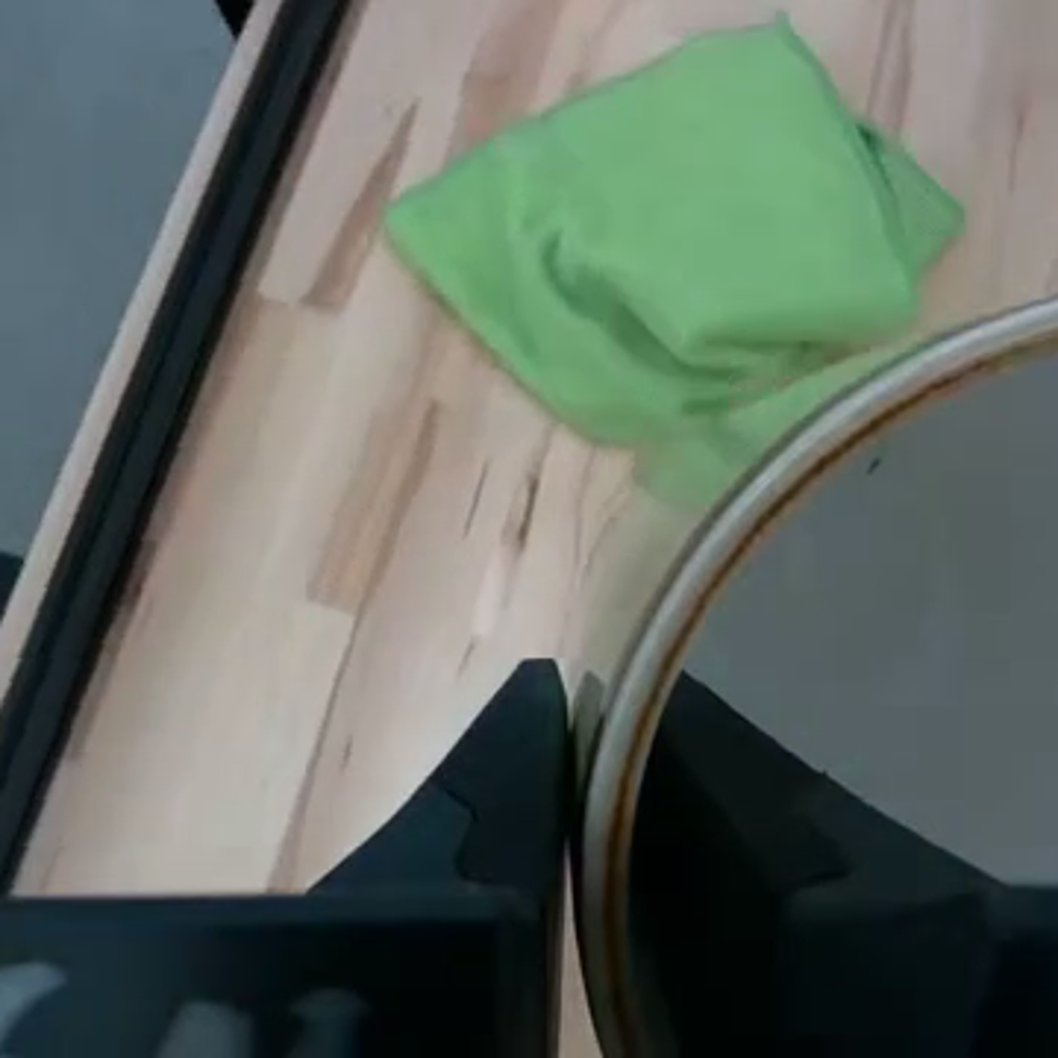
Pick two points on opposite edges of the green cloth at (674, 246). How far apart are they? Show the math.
Physical span ≈ 15.9 cm
Edge pixels: (528, 386), (837, 92)
Apparent span = sqrt((837 - 528)^2 + (386 - 92)^2) = 427 px
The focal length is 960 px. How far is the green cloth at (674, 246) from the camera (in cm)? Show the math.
Depth = focal length * physical span / apparent span = 960 * 15.9 / 427 = 35.7 cm
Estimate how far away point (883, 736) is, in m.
0.12
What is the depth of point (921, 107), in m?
0.38
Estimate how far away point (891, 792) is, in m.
0.12
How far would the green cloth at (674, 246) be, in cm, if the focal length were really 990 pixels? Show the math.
Depth = focal length * physical span / apparent span = 990 * 15.9 / 427 = 36.9 cm
